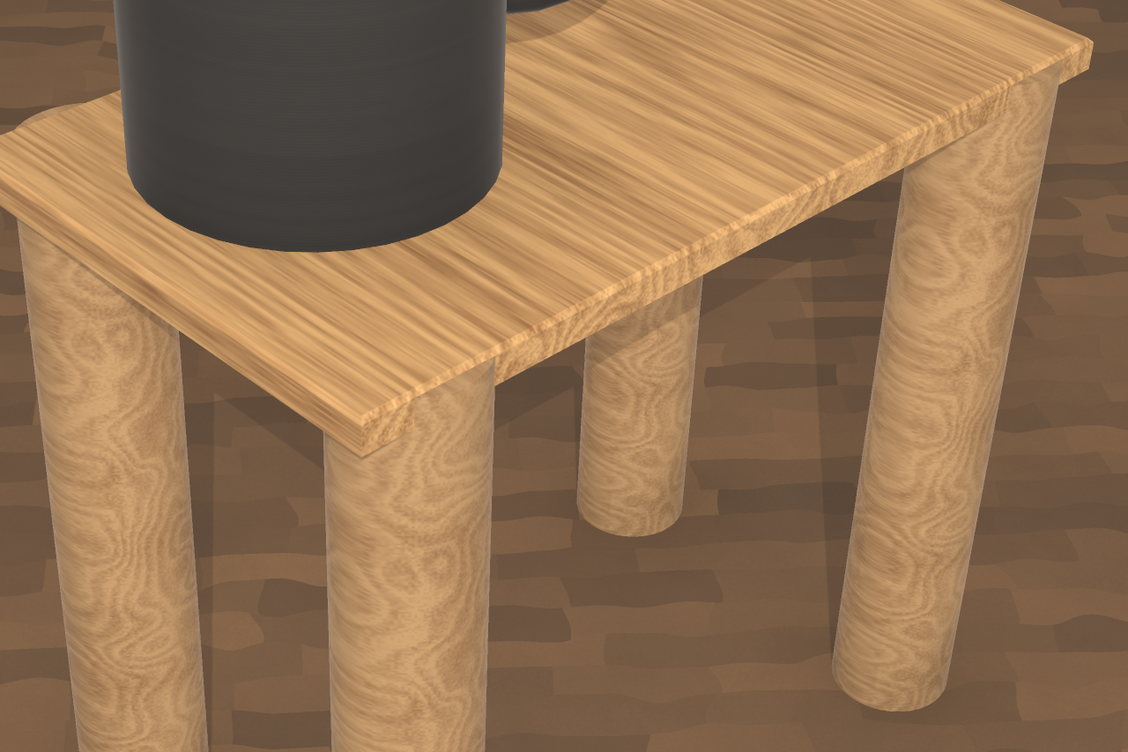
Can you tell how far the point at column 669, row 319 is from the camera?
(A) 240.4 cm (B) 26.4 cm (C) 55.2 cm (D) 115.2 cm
(C) 55.2 cm
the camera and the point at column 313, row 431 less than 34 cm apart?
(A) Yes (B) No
(B) No
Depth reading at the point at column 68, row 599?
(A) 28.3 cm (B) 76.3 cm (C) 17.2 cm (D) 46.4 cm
(D) 46.4 cm
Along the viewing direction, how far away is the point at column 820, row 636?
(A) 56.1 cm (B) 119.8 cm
(A) 56.1 cm
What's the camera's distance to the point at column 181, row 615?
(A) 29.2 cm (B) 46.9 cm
(B) 46.9 cm
